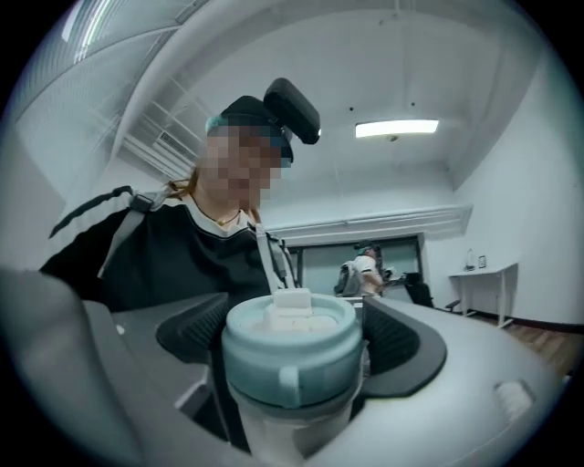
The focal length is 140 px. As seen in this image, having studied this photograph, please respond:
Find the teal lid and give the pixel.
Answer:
[290, 366]

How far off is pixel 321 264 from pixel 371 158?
255.2cm

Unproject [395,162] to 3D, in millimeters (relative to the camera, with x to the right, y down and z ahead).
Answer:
(2208, -1490, 2449)

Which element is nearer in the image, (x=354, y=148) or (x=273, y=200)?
(x=354, y=148)

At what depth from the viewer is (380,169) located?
8.651 feet

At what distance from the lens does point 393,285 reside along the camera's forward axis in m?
2.372

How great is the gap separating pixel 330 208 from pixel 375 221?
962 millimetres

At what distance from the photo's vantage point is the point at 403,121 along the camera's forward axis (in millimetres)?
1201

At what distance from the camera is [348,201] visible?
275.8cm

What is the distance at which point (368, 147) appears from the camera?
2249 mm

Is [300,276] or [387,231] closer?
[387,231]

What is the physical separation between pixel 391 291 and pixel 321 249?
176.8 centimetres

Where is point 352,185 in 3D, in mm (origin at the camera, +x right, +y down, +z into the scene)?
(1258, -981, 2791)

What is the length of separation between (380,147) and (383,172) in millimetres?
610

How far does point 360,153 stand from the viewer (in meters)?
2.406

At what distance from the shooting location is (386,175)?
2.558 metres

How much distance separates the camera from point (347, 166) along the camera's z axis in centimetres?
275.4

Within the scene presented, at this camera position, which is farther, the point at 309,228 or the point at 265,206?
the point at 265,206
